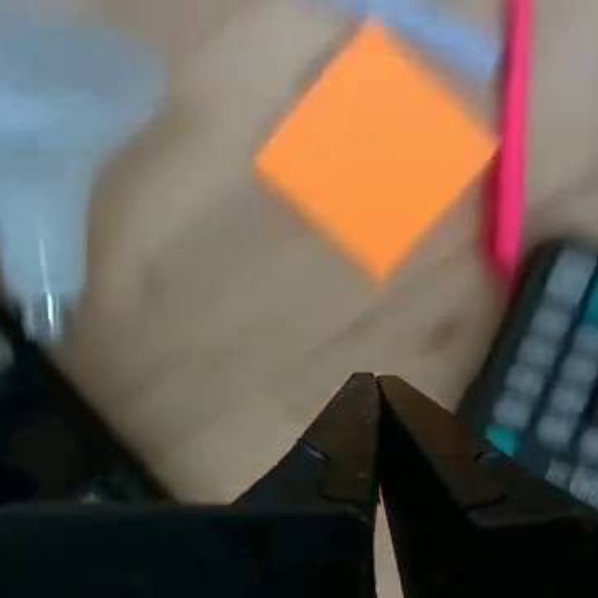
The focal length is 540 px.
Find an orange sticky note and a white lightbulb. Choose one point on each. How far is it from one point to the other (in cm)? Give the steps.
Orange sticky note: at (379, 150), depth ≈ 22.1 cm
White lightbulb: at (22, 115), depth ≈ 21.2 cm
Difference across the image ≈ 14.3 cm
Depth difference = 22.1 − 21.2 = 0.9 cm
Total distance = √(difference across the image² + depth difference²) = √(14.3² + 0.9²) = 14.3 cm
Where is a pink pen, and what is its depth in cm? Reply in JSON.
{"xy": [514, 135], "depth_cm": 22.2}
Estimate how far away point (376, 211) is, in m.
0.227
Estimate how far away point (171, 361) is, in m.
0.238
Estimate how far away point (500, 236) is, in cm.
23.0
